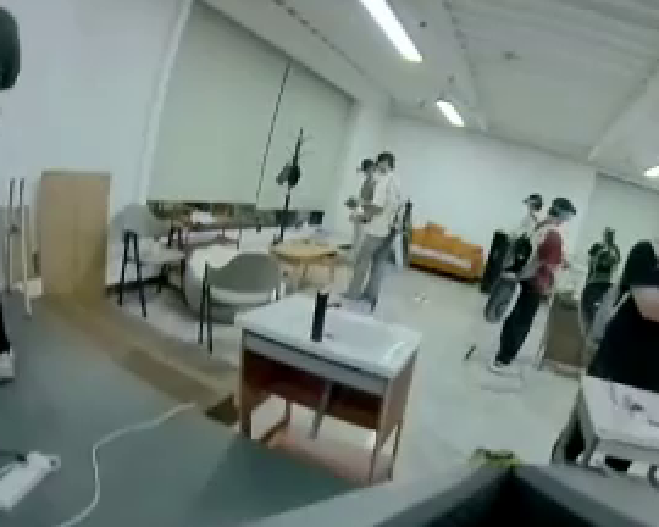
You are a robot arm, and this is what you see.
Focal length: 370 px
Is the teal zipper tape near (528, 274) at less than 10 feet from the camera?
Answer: I'd need a view that shows the teal zipper tape, and this one doesn't.
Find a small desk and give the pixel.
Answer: (325, 367)
